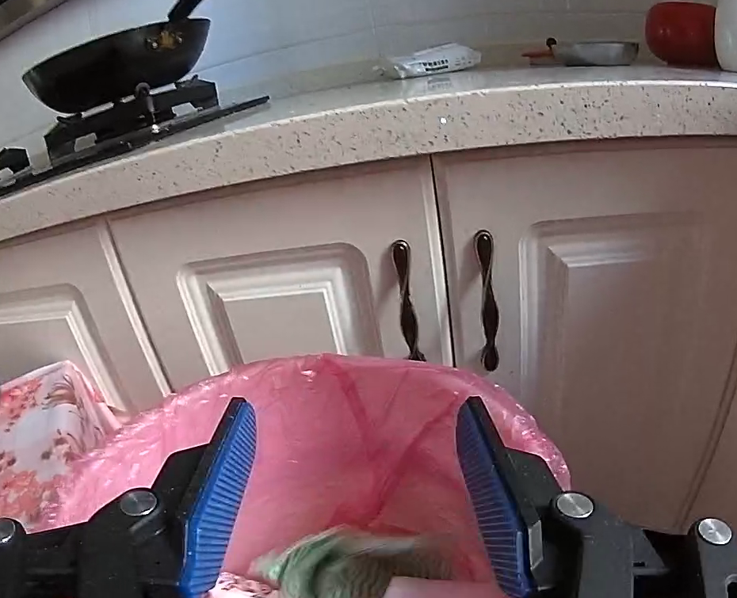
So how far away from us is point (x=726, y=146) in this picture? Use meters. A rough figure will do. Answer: 0.29
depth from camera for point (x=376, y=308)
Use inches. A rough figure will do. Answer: 16
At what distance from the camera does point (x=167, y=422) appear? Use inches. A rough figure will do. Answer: 10
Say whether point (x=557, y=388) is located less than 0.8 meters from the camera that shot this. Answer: Yes.
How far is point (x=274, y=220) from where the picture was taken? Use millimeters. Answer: 380
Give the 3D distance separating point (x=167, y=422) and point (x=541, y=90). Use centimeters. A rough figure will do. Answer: 31
